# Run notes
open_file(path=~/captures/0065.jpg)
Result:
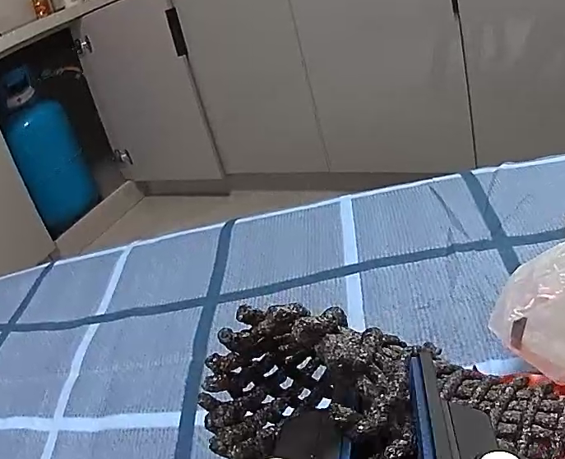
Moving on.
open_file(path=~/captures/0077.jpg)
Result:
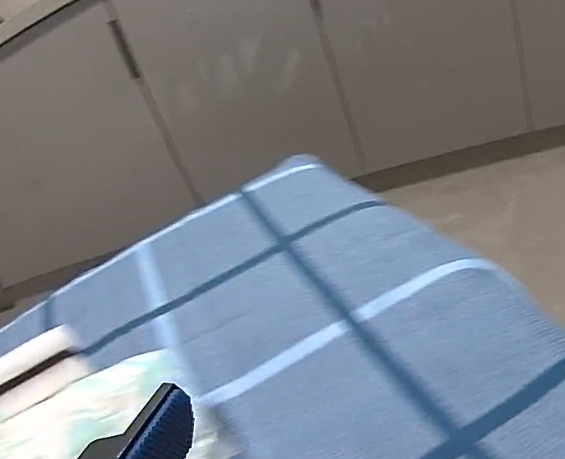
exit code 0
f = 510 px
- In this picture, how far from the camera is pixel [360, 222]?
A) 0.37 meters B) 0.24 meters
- A
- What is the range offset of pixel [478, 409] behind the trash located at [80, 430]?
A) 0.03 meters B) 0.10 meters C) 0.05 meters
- A
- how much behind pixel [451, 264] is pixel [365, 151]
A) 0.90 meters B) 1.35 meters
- A
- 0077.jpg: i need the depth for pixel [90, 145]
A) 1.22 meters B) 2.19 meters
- A
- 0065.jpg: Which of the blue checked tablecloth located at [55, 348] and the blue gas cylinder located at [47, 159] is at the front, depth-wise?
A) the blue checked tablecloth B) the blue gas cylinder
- A
